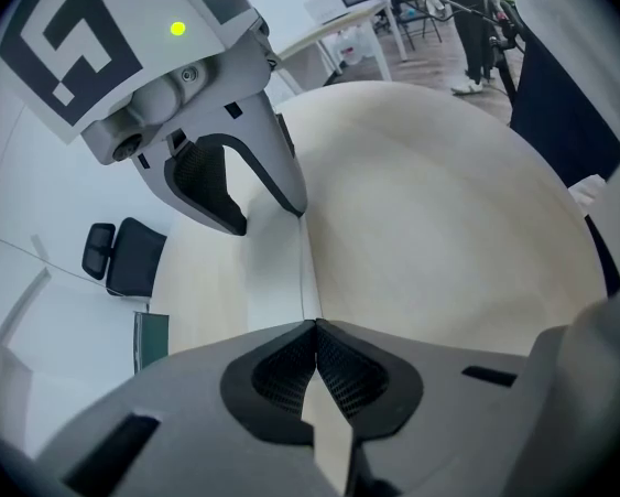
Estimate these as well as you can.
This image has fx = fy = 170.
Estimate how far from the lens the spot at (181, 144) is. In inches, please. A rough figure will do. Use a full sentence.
The estimated depth of the spot at (181, 144) from the camera is 3 in.

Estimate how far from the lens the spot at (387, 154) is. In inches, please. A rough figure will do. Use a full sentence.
The estimated depth of the spot at (387, 154) from the camera is 5 in.

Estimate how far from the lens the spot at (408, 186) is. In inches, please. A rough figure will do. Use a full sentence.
The estimated depth of the spot at (408, 186) from the camera is 4 in.

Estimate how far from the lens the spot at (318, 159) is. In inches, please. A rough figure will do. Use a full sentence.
The estimated depth of the spot at (318, 159) from the camera is 7 in.

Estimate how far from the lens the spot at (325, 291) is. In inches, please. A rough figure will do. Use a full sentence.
The estimated depth of the spot at (325, 291) from the camera is 5 in.

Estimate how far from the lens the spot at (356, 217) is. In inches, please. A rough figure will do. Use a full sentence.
The estimated depth of the spot at (356, 217) from the camera is 5 in.

